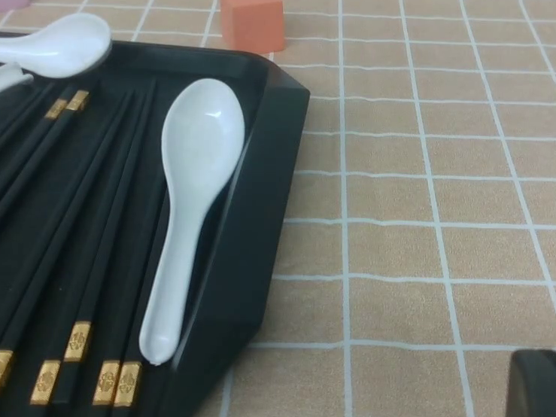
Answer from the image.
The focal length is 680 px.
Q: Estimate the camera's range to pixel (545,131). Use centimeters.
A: From the lens, pixel (545,131) is about 42.6 centimeters away.
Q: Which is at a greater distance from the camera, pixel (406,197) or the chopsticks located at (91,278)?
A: Looking at pixel (406,197) and the chopsticks located at (91,278), the one further back is pixel (406,197).
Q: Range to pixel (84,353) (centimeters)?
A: From the lens, pixel (84,353) is about 29.0 centimeters away.
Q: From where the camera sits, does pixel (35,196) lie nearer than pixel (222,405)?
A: No.
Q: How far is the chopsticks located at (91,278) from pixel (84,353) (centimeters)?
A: The chopsticks located at (91,278) and pixel (84,353) are 4.2 centimeters apart.
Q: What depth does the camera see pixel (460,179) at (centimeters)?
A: The range from the camera to pixel (460,179) is 38.9 centimeters.
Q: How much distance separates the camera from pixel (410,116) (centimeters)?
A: Seen from the camera, pixel (410,116) lies at a depth of 43.9 centimeters.
